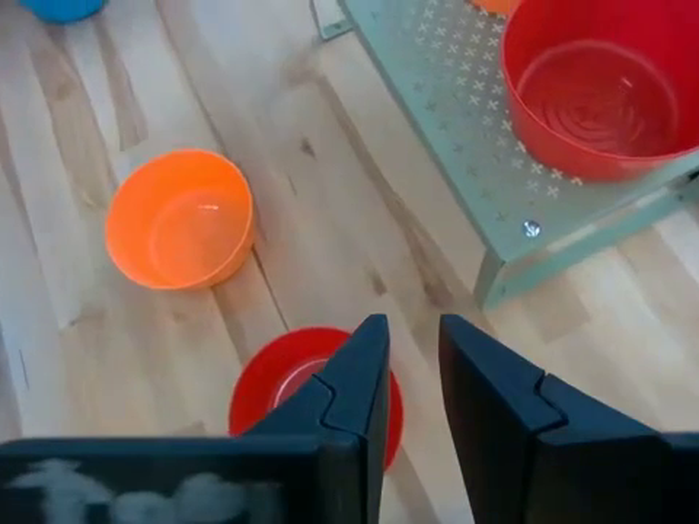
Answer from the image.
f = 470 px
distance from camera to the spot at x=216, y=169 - 409 mm.
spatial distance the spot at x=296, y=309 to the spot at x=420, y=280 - 105 mm.
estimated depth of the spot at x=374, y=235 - 406 mm.
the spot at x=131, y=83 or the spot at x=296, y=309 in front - The spot at x=296, y=309.
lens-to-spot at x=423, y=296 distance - 384 mm.
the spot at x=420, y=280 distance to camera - 389 mm.
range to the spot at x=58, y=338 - 414 mm.
